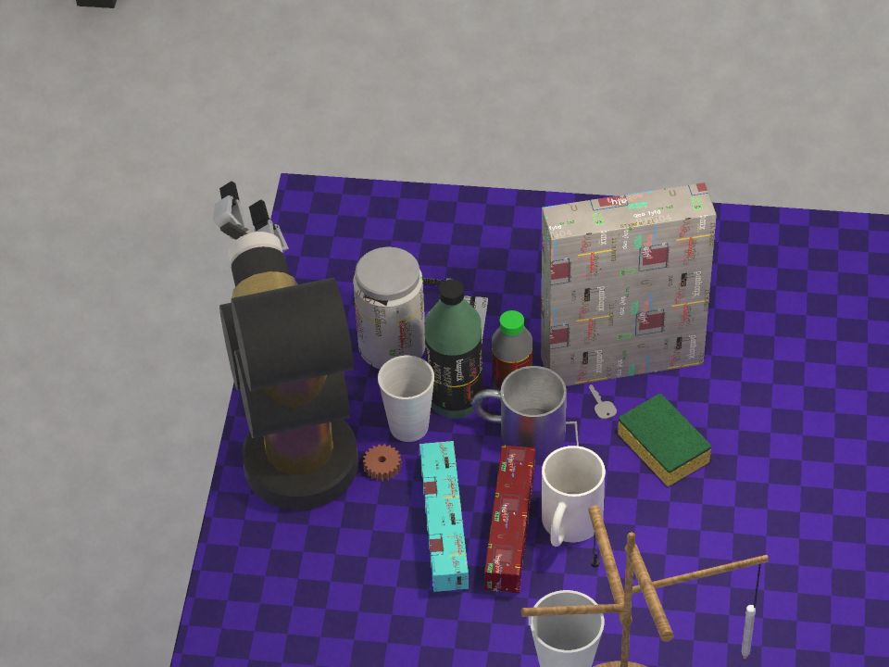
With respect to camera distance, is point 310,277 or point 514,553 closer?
point 514,553

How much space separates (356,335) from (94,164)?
144.5 centimetres

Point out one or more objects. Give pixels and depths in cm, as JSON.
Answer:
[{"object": "pencil", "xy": [748, 631], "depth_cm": 266.9}, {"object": "mug", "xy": [529, 409], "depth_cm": 304.7}]

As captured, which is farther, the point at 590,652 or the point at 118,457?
the point at 118,457

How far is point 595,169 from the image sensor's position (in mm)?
4405

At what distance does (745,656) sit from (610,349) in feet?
1.601

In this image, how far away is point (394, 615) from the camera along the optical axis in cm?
285.8

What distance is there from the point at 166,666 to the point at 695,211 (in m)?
1.306

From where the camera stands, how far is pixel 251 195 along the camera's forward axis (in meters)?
4.387

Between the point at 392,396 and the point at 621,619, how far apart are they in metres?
0.480

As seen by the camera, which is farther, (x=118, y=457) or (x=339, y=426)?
(x=118, y=457)

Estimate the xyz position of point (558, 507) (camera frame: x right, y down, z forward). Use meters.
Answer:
(0.134, 0.204, 2.853)

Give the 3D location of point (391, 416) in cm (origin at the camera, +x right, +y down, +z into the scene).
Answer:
(-6.6, 10.2, 298.9)

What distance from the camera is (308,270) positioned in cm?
321.3

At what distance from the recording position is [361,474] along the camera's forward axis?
299.3 centimetres

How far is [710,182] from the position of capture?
14.362 feet

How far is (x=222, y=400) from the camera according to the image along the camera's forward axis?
4.080 m

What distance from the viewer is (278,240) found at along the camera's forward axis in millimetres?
3006
